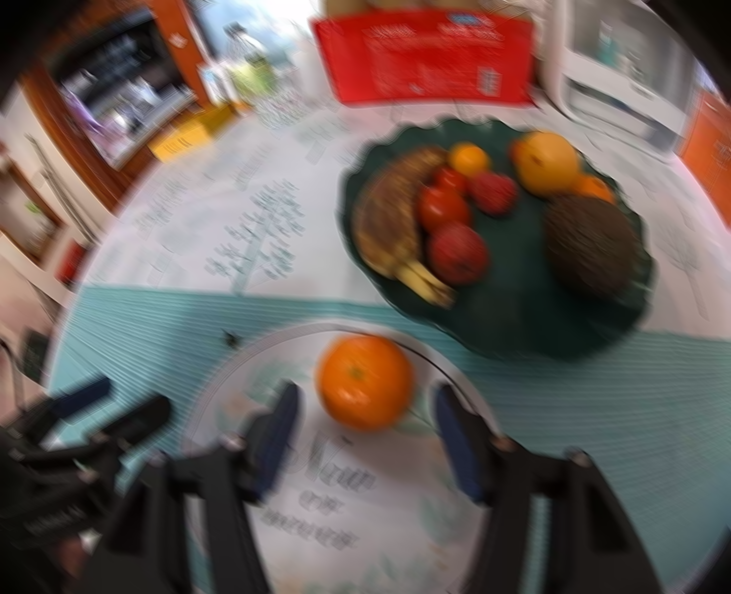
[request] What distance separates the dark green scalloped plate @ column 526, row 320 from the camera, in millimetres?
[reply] About 138 mm
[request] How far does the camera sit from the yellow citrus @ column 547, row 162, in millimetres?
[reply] About 142 mm
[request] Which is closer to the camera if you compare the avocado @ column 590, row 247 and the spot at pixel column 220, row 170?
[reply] The avocado @ column 590, row 247
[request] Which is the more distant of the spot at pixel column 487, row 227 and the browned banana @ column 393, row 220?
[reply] The spot at pixel column 487, row 227
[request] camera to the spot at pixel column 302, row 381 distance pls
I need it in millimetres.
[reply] About 154 mm
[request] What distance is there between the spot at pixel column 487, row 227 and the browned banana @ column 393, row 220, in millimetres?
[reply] About 77 mm
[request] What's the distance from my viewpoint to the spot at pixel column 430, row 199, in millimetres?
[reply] About 155 mm
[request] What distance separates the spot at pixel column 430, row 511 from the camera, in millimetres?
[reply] About 111 mm
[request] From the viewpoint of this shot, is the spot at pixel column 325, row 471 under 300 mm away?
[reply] Yes
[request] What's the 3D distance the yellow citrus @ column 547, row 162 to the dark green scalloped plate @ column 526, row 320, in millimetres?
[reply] About 114 mm
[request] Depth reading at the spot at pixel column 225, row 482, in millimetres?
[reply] About 56 mm
